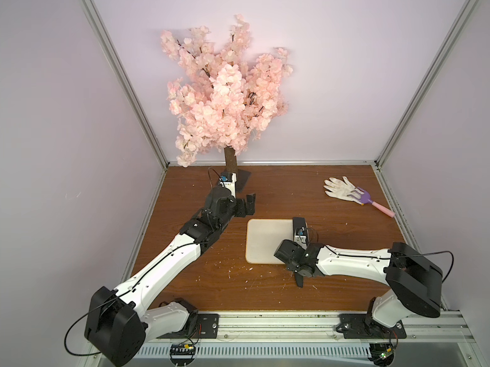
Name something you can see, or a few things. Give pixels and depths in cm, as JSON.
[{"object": "white work glove", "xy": [335, 187], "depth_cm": 112.3}, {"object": "pink cherry blossom tree", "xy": [212, 114], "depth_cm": 63.3}, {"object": "purple pink toy rake", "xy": [365, 199], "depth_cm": 106.5}]
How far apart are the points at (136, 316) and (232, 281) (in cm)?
48.5
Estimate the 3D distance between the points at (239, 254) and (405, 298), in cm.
59.7
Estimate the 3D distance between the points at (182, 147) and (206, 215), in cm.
33.0
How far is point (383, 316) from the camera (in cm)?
60.2
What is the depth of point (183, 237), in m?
0.542
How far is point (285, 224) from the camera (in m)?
0.987
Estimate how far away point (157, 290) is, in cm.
45.9
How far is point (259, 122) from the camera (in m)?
0.818
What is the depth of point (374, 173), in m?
1.193
